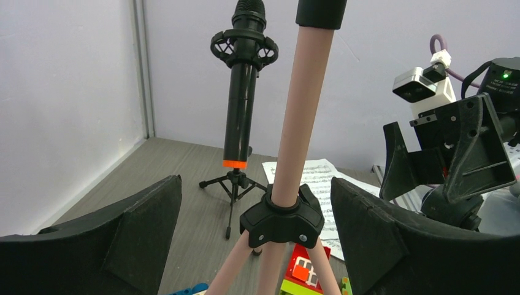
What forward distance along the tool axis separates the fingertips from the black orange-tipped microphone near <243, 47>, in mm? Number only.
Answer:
244
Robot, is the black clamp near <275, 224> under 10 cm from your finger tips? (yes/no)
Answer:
Yes
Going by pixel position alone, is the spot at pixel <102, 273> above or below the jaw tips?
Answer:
Below
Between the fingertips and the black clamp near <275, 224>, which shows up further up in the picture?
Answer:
The fingertips
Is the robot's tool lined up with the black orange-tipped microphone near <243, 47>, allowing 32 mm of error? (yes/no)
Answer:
No
